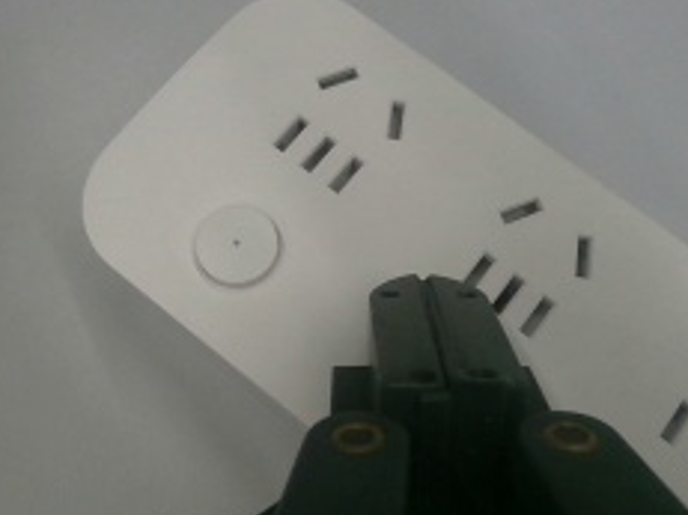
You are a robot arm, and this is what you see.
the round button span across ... 1.4 cm.
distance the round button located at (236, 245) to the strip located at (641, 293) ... 7.2 cm.
